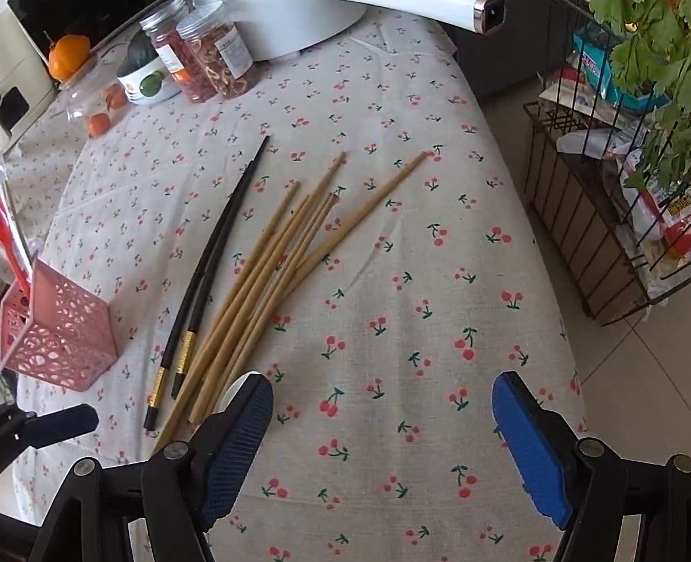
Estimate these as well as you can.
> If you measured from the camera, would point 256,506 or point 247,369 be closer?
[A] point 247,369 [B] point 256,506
[B]
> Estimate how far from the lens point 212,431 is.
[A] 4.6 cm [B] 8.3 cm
[B]
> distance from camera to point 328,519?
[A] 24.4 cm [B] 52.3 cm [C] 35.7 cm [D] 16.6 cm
[D]
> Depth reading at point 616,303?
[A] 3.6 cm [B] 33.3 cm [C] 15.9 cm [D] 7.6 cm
[B]
